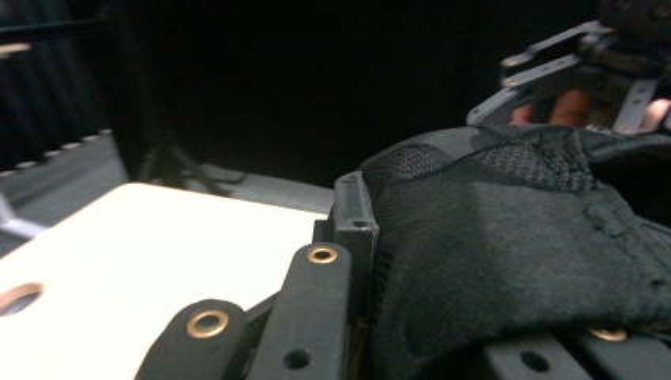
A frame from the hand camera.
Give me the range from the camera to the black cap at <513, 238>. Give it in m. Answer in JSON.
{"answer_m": 0.064}
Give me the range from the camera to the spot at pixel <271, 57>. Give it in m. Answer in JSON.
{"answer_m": 1.152}
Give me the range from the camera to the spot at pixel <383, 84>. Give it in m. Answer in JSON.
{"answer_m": 1.044}
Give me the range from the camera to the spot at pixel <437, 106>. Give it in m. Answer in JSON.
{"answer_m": 1.008}
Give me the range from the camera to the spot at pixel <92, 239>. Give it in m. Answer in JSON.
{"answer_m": 0.469}
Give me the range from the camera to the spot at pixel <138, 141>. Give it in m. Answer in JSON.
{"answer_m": 1.409}
